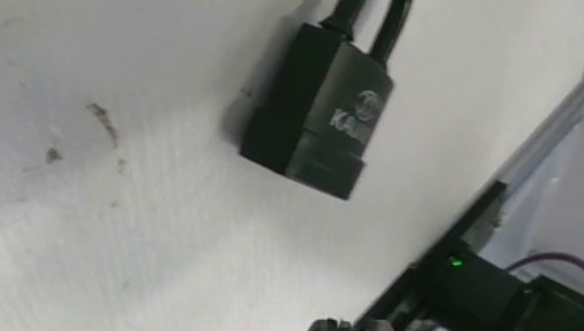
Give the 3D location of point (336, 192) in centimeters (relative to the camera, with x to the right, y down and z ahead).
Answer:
(1.7, 0.9, 23.9)

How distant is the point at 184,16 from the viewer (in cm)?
18.3

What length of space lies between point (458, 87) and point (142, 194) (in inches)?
8.38

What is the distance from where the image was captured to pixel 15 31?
0.147 m

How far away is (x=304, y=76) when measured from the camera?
0.708 ft

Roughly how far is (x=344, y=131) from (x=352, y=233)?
0.395ft

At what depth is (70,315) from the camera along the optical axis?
198 mm

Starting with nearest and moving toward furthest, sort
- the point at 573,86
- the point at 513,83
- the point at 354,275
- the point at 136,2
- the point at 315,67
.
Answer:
the point at 136,2 < the point at 315,67 < the point at 354,275 < the point at 513,83 < the point at 573,86

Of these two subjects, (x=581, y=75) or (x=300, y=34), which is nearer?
(x=300, y=34)

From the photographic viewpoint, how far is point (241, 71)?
0.211m

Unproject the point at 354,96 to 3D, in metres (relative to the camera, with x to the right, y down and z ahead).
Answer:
(0.022, -0.023, 0.226)

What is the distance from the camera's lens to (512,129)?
50.2cm

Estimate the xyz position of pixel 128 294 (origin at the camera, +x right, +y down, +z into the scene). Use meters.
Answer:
(-0.049, 0.040, 0.216)

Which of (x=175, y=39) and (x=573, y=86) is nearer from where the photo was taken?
(x=175, y=39)

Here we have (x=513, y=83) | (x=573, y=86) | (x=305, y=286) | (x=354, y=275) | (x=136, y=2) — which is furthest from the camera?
(x=573, y=86)

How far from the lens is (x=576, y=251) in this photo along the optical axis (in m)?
0.744

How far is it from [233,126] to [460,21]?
5.92 inches

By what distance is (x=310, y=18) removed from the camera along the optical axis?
22.5 centimetres

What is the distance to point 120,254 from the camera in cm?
20.4

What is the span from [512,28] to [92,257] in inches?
10.98

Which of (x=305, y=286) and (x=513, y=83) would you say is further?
(x=513, y=83)

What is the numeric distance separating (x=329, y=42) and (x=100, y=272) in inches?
3.75
